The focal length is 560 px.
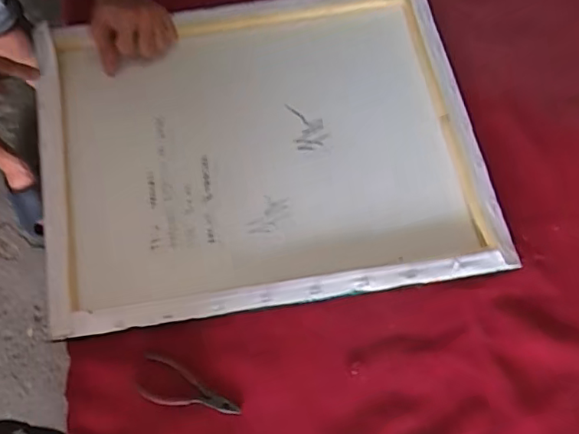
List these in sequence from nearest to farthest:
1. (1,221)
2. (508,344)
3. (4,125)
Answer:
(508,344)
(1,221)
(4,125)

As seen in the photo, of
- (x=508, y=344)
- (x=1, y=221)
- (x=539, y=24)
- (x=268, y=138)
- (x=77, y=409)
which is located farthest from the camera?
(x=1, y=221)

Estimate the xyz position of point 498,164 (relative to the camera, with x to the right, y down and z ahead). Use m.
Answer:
(0.250, -0.060, 0.720)

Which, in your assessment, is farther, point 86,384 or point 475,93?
point 475,93

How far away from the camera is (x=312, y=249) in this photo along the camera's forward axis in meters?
0.629

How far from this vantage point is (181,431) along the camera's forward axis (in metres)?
0.548

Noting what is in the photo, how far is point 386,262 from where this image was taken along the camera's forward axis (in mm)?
619

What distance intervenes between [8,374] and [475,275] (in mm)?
1109

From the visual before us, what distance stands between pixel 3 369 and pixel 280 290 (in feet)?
3.191

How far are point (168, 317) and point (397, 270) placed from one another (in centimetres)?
25.2

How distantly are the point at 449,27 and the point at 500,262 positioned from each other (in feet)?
1.086

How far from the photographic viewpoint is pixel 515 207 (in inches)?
27.59

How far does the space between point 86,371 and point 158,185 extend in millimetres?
226

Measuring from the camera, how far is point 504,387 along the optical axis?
1.939 feet

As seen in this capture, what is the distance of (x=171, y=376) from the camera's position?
1.852ft

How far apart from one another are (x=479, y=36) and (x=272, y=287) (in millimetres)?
449

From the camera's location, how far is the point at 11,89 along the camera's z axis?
57.14 inches

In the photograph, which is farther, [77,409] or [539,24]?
[539,24]

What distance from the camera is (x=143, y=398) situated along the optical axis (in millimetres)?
554

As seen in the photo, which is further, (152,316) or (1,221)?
(1,221)

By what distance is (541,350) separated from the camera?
24.10 inches

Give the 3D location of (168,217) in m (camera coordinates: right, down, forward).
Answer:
(-0.141, 0.001, 0.636)

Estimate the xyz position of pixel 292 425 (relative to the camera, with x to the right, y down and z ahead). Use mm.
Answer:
(2, 215, 561)
